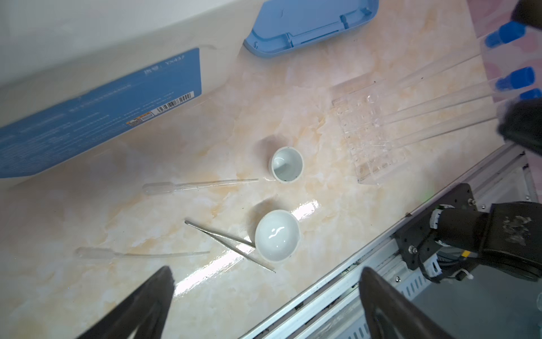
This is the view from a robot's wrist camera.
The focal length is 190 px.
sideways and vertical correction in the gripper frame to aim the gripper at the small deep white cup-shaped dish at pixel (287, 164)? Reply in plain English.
The alignment correction needed for the small deep white cup-shaped dish at pixel (287, 164) in the gripper's own frame is 35 millimeters right and 25 millimeters down.

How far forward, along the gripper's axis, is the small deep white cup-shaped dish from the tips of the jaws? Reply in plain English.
Roughly 176 millimeters ahead of the tips.

